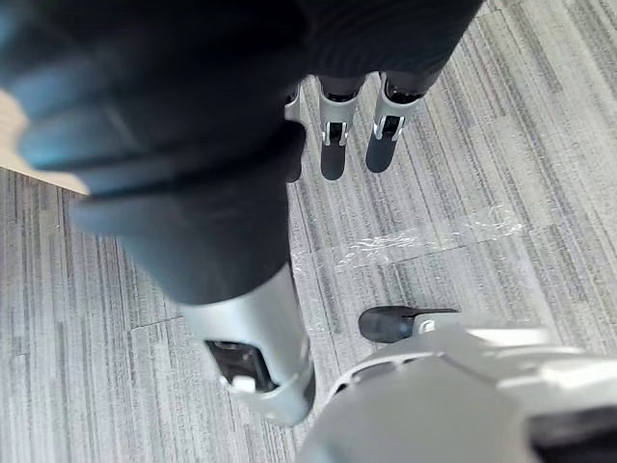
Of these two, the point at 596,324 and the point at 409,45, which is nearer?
the point at 409,45

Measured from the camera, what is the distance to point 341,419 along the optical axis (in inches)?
5.33

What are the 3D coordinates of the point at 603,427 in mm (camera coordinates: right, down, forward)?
(100, 60, 91)

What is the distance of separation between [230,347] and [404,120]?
13.6cm

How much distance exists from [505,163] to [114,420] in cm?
97.7

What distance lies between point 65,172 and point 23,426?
1.074 m

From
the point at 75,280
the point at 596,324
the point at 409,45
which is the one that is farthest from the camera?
the point at 75,280

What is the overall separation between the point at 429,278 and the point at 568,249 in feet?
0.740

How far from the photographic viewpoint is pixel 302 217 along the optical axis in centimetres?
61.6

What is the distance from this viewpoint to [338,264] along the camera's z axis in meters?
0.582

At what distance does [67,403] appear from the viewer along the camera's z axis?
2.310 ft

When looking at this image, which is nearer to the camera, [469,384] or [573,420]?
[573,420]

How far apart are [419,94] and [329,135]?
5.8 centimetres

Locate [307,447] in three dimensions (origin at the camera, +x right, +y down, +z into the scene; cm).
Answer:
(0.4, 9.8, 13.9)

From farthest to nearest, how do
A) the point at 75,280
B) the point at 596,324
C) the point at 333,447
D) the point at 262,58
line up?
the point at 75,280
the point at 596,324
the point at 333,447
the point at 262,58

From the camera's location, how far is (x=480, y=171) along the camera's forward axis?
1.764ft

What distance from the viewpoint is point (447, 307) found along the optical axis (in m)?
0.522

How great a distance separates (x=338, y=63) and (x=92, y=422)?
90.9 centimetres

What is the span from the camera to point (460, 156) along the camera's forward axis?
550 mm

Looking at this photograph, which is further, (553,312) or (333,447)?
(553,312)

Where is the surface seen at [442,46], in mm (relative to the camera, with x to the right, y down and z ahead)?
(36, -49, 73)

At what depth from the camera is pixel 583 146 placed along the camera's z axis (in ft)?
1.629

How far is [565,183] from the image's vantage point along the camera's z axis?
49.8cm
